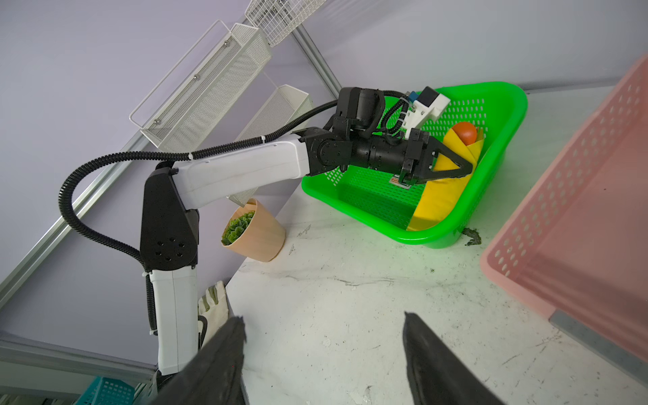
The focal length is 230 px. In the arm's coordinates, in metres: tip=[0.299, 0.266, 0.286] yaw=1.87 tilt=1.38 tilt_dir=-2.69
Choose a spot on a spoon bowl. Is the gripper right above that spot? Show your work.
Spoon bowl: pixel (464, 132)
Going straight down, the gripper lands: below the image
Gap right in the image ≈ 0.148 m
Gap up in the image ≈ 0.296 m
Image right, in the arm's axes = (cos(yaw), sin(yaw)) = (cos(1.87), sin(1.87)) = (-0.295, 0.956)
Image up, in the arm's axes = (-sin(yaw), cos(yaw)) = (-0.956, -0.295)
Move = gap right × image right + gap up × image up = 0.148 × (-0.295, 0.956) + 0.296 × (-0.956, -0.295) = (-0.327, 0.054) m
Goal = tip + move = (0.299, 0.266) + (-0.327, 0.054) = (-0.028, 0.320) m
Distance to move = √((-0.327)² + 0.054²) = 0.331 m
Lined up (within 0.02 m)? 0.331 ≥ 0.02, so no
